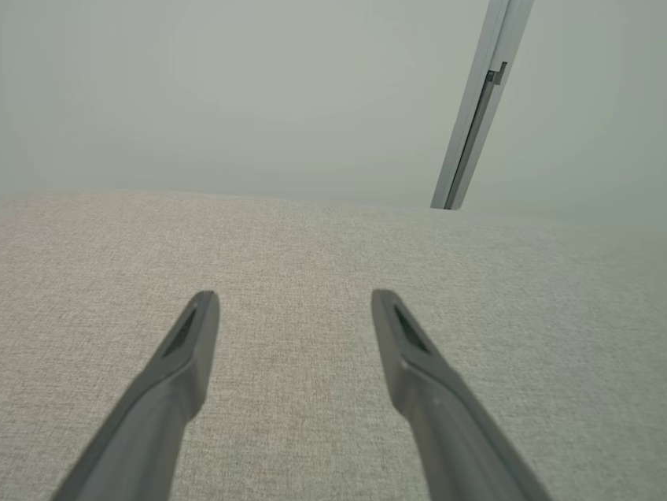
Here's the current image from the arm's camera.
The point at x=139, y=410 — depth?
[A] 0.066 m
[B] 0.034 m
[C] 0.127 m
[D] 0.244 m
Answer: A
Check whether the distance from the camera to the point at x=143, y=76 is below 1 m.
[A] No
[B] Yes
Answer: B
